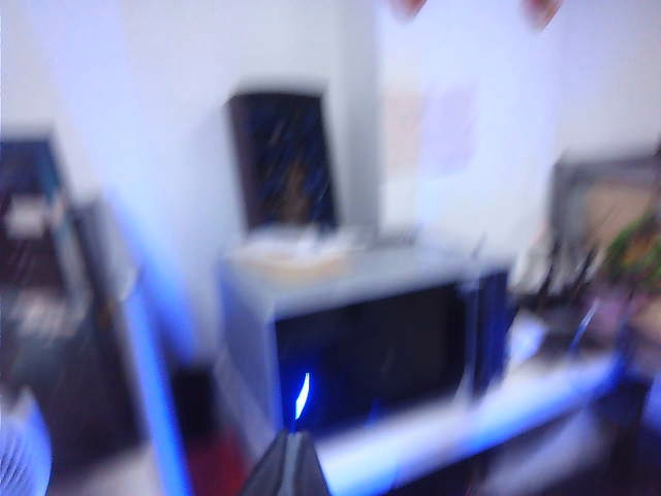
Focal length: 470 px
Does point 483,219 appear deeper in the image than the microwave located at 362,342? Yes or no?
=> yes
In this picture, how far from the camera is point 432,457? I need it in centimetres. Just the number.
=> 80.3
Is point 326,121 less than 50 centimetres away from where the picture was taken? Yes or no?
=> no
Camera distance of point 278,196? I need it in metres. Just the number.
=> 1.127
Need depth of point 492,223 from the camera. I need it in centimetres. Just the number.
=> 138.5
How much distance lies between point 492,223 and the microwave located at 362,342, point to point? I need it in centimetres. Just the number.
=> 80.2
